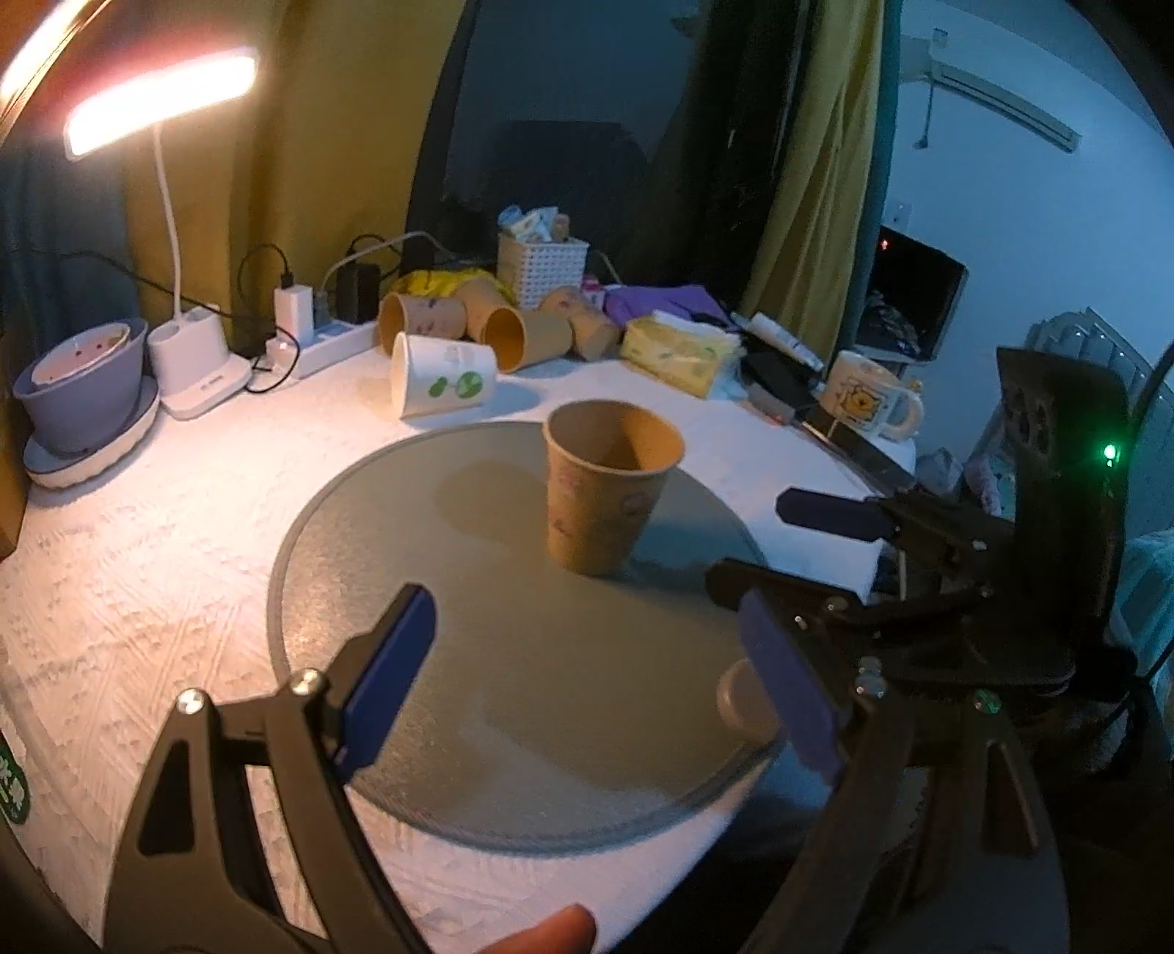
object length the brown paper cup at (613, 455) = 10.0 centimeters
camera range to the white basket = 54.2 centimeters
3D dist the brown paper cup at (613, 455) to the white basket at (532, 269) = 37.8 centimeters
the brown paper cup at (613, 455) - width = 6.1 centimeters
